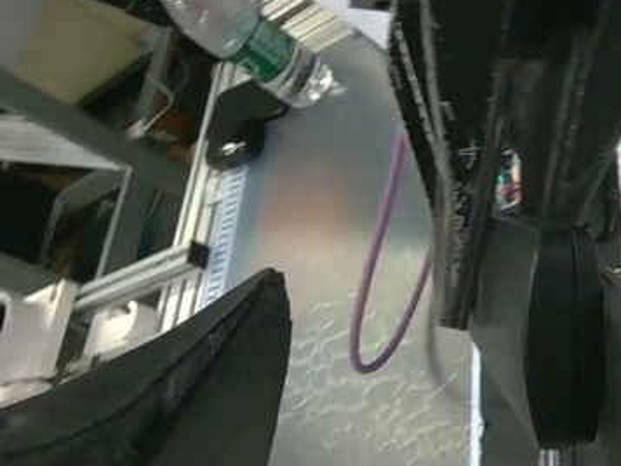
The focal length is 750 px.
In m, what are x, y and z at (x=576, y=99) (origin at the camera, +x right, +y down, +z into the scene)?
(0.057, -0.028, 0.153)

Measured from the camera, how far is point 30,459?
0.195 feet

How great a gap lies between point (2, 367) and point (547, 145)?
3.044ft

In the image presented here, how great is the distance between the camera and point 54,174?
2.566 meters

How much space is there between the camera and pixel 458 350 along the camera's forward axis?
0.572 metres

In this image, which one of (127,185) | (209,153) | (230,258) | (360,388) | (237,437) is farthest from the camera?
(127,185)

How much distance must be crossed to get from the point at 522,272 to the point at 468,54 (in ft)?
0.152

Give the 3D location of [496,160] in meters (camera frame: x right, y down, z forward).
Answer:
(0.042, -0.016, 0.165)

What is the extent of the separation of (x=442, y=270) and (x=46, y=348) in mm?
868

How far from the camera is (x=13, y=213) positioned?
8.025ft

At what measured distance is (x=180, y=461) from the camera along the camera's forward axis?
0.088 meters

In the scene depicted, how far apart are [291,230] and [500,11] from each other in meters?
0.662

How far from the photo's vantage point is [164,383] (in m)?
0.091

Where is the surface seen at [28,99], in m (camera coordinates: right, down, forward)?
(-0.800, -0.390, 2.315)

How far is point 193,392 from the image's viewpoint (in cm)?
9.2

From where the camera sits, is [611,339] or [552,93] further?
[552,93]

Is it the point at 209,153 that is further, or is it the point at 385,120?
the point at 209,153

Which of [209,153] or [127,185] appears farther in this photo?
[127,185]

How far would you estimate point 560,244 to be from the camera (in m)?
0.128

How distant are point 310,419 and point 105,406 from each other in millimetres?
601

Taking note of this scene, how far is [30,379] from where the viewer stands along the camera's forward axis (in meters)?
0.950

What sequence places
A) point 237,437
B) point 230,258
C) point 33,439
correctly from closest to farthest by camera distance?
point 33,439, point 237,437, point 230,258

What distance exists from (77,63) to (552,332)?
3.402 metres
